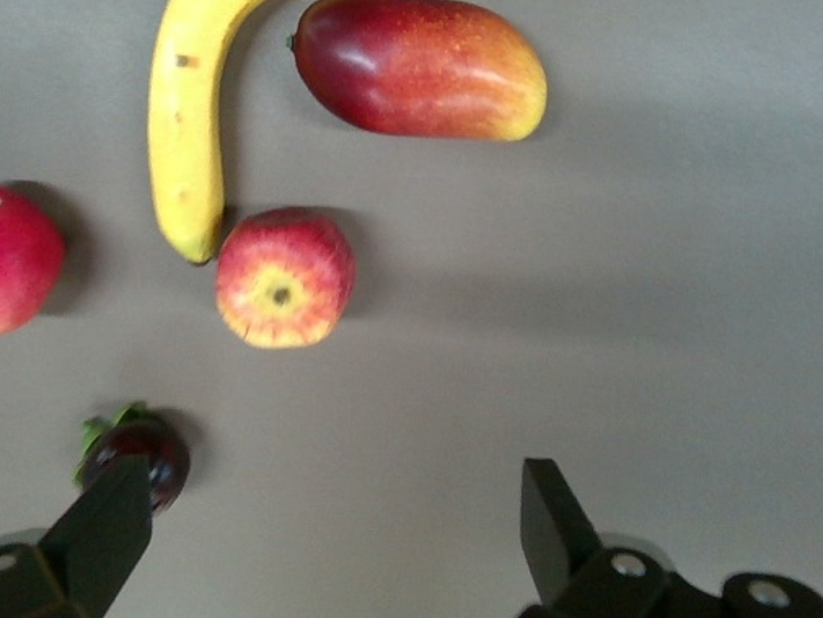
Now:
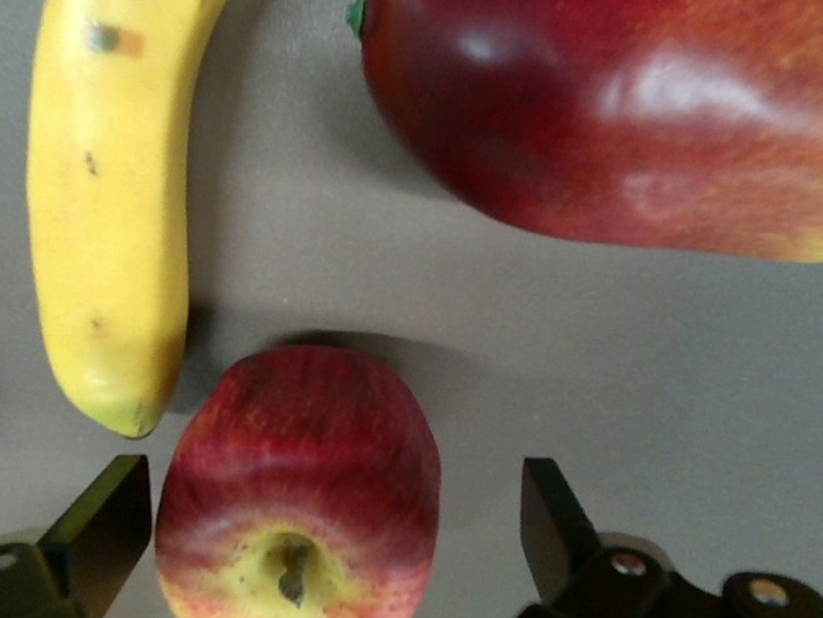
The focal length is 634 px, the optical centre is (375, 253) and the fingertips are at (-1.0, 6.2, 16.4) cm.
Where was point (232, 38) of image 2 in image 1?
[237, 57]
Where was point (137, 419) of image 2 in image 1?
[201, 250]
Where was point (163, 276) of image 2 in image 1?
[211, 170]
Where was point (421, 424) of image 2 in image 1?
[338, 234]
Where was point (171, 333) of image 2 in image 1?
[217, 202]
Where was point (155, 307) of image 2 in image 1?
[208, 185]
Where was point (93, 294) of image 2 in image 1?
[179, 180]
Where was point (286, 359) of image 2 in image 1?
[274, 210]
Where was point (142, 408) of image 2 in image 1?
[204, 242]
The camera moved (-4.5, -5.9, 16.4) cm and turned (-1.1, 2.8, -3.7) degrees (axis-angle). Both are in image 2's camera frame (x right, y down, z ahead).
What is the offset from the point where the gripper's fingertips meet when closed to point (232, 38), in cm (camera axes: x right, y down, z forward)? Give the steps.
Same point in image 1: (237, 57)
Lens distortion: small
Corrected for the turn = (237, 57) rotated by (1.1, -2.8, 3.7) degrees = (217, 32)
Parallax in x = 217 - 232 = -15 px
Pixels from centre = 217 - 375 = -158 px
Depth = (focal length · move right - pixels from centre · move ahead) / parallax = (634 · (-4.5) - (-158) · 16.4) / (-15) = (-2853 - (-2591.2)) / (-15) = -261.8 / (-15) = 17.5 cm
Right of the camera = (x - centre x) · depth / focal length = (232 - 375) · 17.5 / 634 = -3.9 cm
Down from the camera = (y - centre y) · depth / focal length = (38 - 253) · 17.5 / 634 = -5.9 cm
From the fingertips = (right, down, depth) - fingertips = (-3.9, -5.9, 17.5) - (-1.0, 6.2, 16.4) = (-2.9, -12.1, 1.1) cm
If I closed now, would that point be between the fingertips? no
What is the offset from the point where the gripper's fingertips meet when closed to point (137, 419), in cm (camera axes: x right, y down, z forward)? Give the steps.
Same point in image 1: (201, 250)
Lens distortion: small
Corrected for the turn = (201, 250) rotated by (1.1, -2.8, 3.7) degrees = (168, 225)
Parallax in y = 225 - 419 = -194 px
Pixels from centre = 225 - 253 = -28 px
Depth = (focal length · move down - pixels from centre · move ahead) / parallax = (634 · (-5.9) - (-28) · 16.4) / (-194) = (-3740.6 - (-459.2)) / (-194) = -3281.4 / (-194) = 16.9 cm
Right of the camera = (x - centre x) · depth / focal length = (137 - 375) · 16.9 / 634 = -6.3 cm
Down from the camera = (y - centre y) · depth / focal length = (419 - 253) · 16.9 / 634 = 4.4 cm
From the fingertips = (right, down, depth) - fingertips = (-6.3, 4.4, 16.9) - (-1.0, 6.2, 16.4) = (-5.3, -1.8, 0.5) cm
If I closed now, would that point be between the fingertips? no
